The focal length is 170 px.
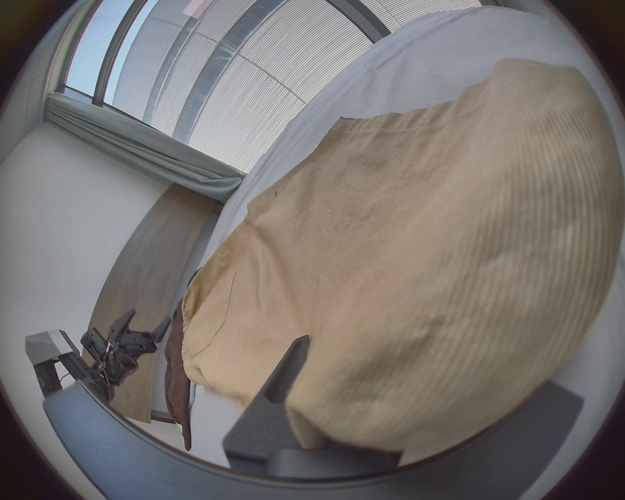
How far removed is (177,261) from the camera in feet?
2.766

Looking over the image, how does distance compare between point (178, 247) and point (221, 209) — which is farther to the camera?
point (221, 209)

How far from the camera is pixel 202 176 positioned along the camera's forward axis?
1.008 metres

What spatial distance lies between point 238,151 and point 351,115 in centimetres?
121.3

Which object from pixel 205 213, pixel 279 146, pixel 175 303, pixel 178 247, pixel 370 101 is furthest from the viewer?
pixel 205 213

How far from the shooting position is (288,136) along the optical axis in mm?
526

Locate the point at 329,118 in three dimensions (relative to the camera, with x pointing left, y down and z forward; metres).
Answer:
(-0.035, -0.251, 0.270)

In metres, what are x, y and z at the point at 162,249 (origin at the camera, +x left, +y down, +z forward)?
(0.891, -0.008, 0.807)

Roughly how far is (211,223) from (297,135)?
100.7cm

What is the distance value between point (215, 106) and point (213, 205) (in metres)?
0.756

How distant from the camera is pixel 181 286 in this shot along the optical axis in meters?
0.796

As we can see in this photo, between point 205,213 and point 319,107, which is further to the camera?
point 205,213

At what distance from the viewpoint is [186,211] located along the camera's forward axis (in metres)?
1.023

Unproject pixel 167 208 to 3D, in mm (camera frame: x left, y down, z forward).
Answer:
(997, -288, 924)

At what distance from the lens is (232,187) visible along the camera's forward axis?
43.11 inches

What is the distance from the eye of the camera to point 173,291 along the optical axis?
0.747 metres

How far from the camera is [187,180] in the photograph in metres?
0.971

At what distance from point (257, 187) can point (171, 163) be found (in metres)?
0.980

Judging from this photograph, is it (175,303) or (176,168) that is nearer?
(175,303)

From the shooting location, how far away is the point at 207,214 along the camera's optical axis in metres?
1.134

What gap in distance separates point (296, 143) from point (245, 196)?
28.1cm

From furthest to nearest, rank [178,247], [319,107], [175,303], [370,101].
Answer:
1. [178,247]
2. [175,303]
3. [319,107]
4. [370,101]

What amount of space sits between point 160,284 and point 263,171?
0.813 m
